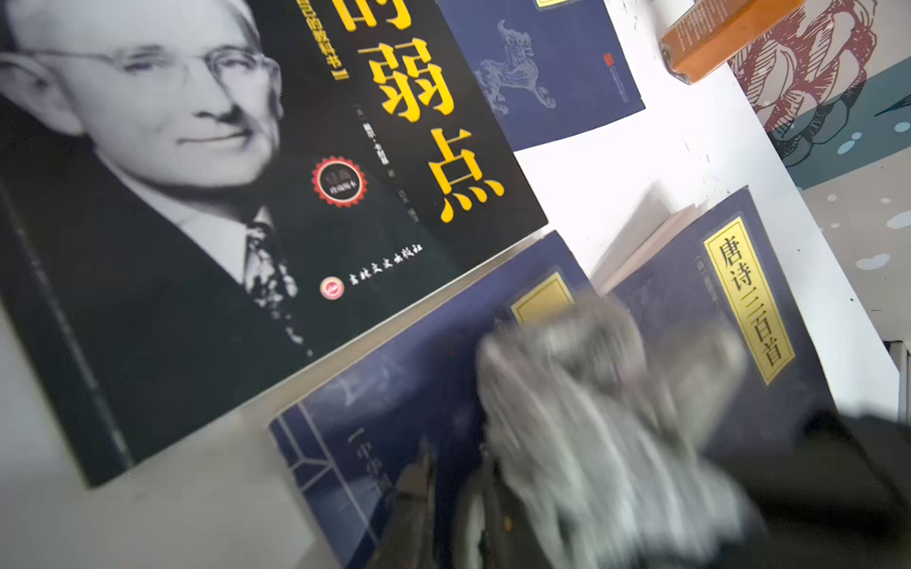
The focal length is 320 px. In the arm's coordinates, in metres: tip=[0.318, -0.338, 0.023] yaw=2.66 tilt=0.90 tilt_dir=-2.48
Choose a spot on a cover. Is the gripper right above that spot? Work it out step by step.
Cover: pixel (261, 172)
Spot straight below the gripper: (453, 460)
Offset right in the image: about -0.063 m
Offset up in the image: about 0.075 m
Image right, in the arm's axes = (cos(yaw), sin(yaw)) = (cos(2.66), sin(2.66)) = (-0.886, 0.463)
Image up, in the arm's axes = (-sin(yaw), cos(yaw)) = (-0.463, -0.886)
Move = offset right * image right + offset up * image up = -0.063 * (-0.886, 0.463) + 0.075 * (-0.463, -0.886) = (0.021, -0.096) m
Target = tip + move = (0.318, -0.338) + (0.021, -0.096) = (0.339, -0.434) m
Length of the move = sqrt(0.021^2 + (-0.096)^2) = 0.098 m
Lined up (within 0.02 m)? 0.098 >= 0.02, so no
